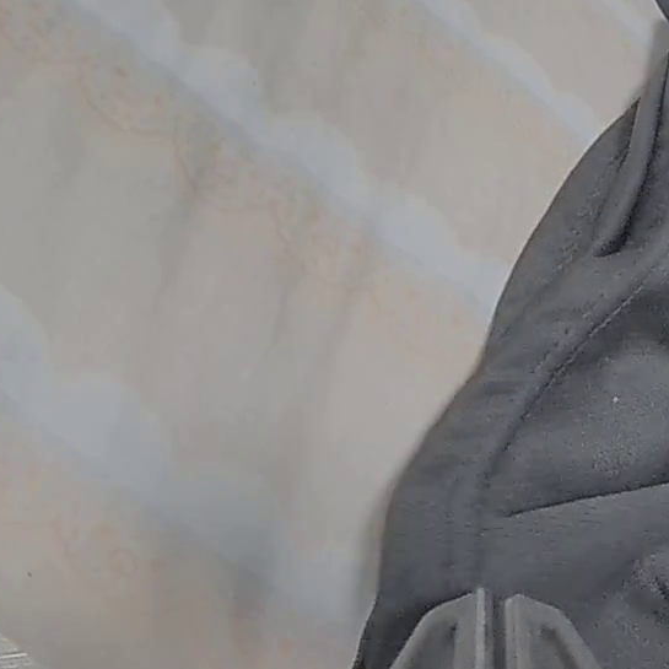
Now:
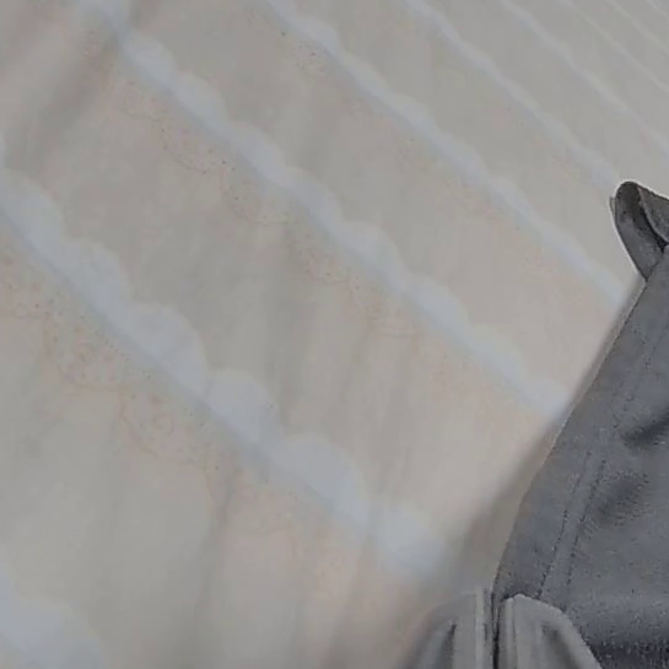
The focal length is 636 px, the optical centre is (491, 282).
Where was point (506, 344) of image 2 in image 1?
[524, 55]
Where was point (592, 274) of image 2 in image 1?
[614, 8]
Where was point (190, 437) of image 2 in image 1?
[159, 109]
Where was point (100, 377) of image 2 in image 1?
[57, 48]
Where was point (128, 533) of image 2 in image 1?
[79, 207]
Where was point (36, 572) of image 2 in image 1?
out of view
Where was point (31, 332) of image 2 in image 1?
out of view
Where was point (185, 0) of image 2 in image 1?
out of view
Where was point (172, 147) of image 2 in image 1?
out of view
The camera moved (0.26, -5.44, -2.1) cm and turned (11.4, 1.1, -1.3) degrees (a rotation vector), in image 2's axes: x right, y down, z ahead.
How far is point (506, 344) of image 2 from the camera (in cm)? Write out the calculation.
In image 1: (524, 55)
Lens distortion: too large to triangulate
Depth by eye: about 23.0 cm
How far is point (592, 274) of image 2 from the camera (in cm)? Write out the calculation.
In image 1: (614, 8)
Lens distortion: too large to triangulate
Depth by eye: about 27.8 cm
